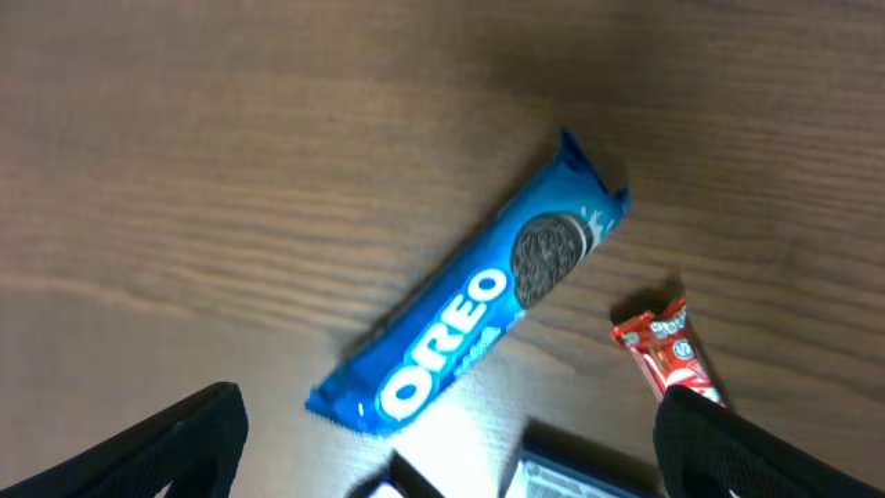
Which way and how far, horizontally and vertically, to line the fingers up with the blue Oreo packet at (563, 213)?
5.0 cm right and 0.2 cm up
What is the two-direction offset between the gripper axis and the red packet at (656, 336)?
10.1 cm right and 5.9 cm down
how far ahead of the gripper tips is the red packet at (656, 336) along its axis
around 10.3 cm
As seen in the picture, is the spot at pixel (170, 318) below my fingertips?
no
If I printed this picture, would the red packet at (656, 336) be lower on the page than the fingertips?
no
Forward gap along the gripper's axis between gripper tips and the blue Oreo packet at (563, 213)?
around 10.7 cm
